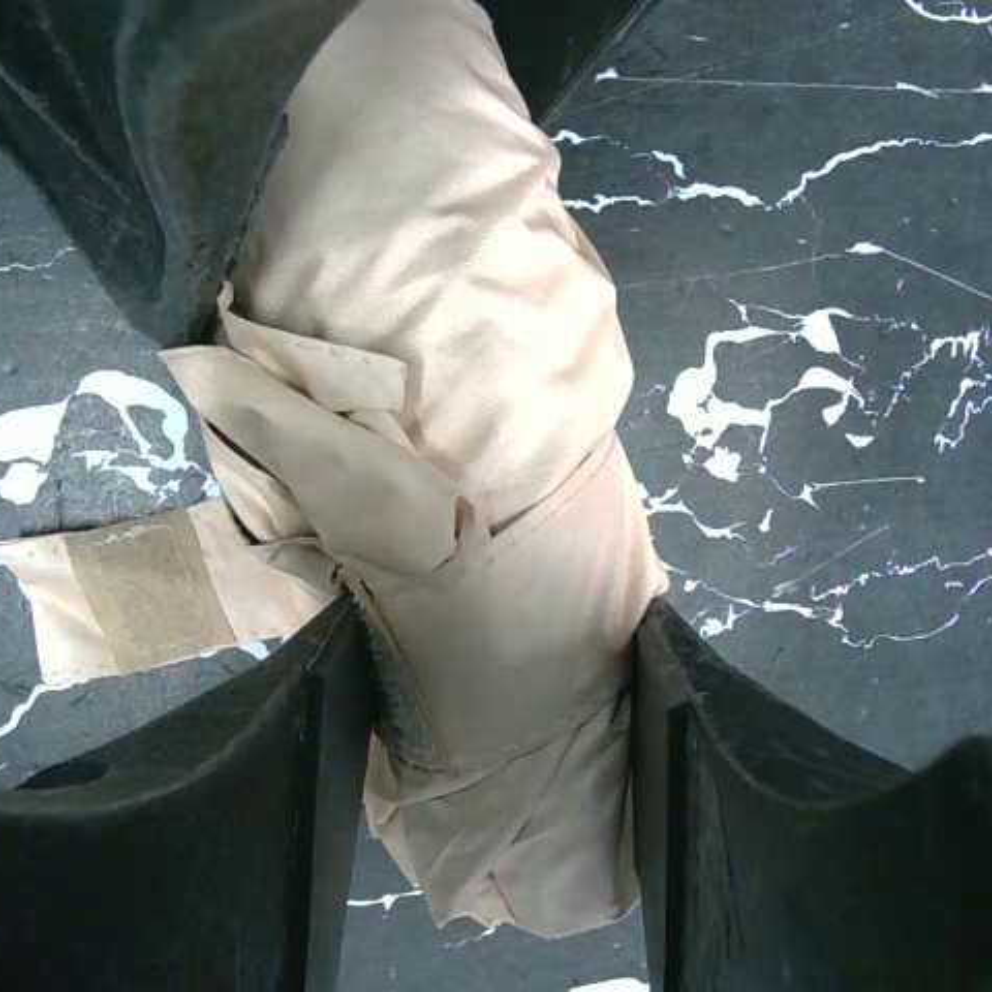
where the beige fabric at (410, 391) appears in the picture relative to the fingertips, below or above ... above
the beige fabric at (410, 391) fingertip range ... 49 mm
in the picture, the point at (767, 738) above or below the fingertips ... below
